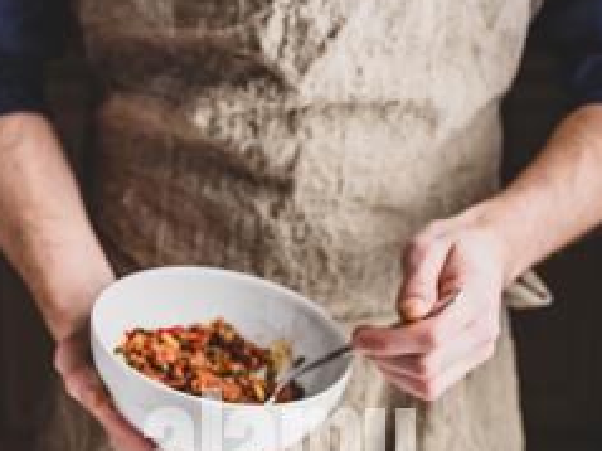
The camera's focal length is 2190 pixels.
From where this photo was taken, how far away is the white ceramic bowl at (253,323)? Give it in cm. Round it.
Its depth is about 150 centimetres.

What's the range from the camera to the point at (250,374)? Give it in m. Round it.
Estimated at 1.45 metres.

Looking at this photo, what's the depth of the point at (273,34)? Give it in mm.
Roughly 1530 millimetres from the viewpoint.

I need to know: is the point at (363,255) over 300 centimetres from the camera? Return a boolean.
false

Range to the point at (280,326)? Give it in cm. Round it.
It's about 149 centimetres away.

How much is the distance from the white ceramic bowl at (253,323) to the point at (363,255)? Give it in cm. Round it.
It's about 17 centimetres.

